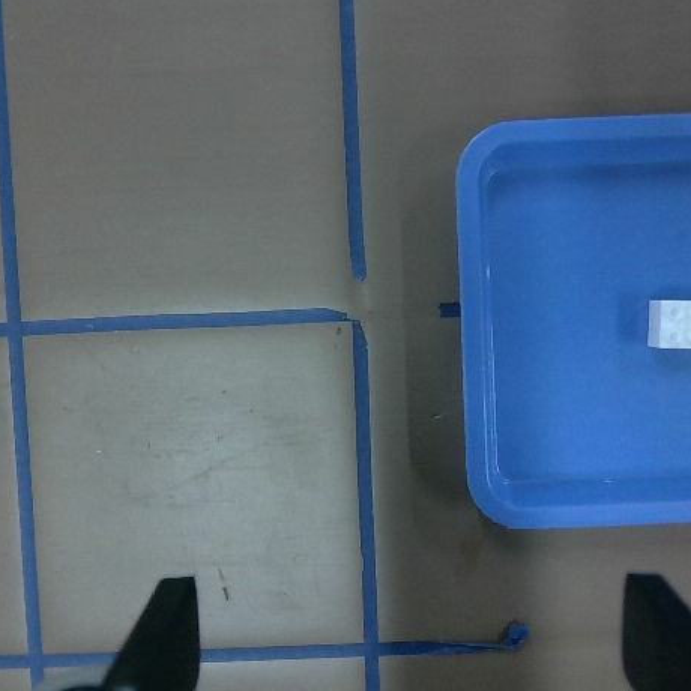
Where do I need to move, side to side and up and down, to be pointing at the blue tray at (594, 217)? Report lengths in centimeters. Round it. Count right and up as positive.
Answer:
15, 10
If the end effector travels 10 cm straight along where it's pointed, does it stop short of the block?
Answer:
yes
Estimate the vertical offset, in the gripper frame, from the end-effector axis to the block. Report lengths in centimeters. Round it. Count up as positive.
Answer:
3
